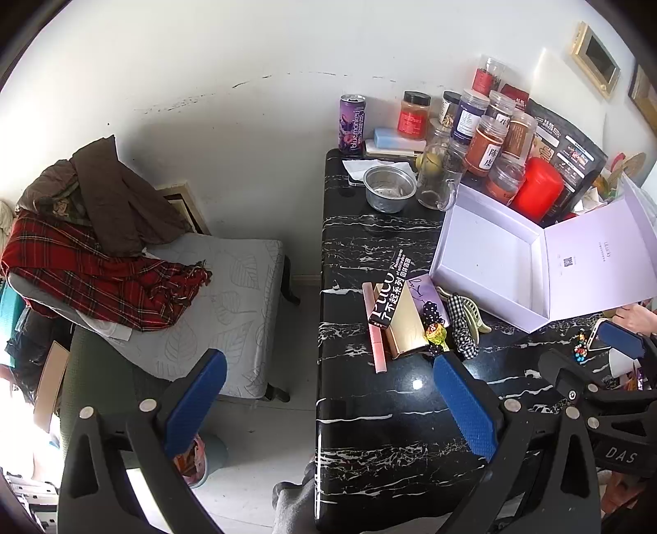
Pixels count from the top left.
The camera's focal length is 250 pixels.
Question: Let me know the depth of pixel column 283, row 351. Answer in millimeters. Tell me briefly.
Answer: Roughly 1067 millimetres.

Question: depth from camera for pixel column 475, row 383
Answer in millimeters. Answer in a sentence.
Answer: The camera is 81 millimetres from pixel column 475, row 383.

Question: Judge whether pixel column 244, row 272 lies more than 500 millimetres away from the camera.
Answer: Yes

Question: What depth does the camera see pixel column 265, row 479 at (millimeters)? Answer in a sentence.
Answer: It's 789 millimetres away.

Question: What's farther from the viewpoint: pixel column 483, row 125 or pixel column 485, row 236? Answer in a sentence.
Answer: Pixel column 485, row 236 is further.

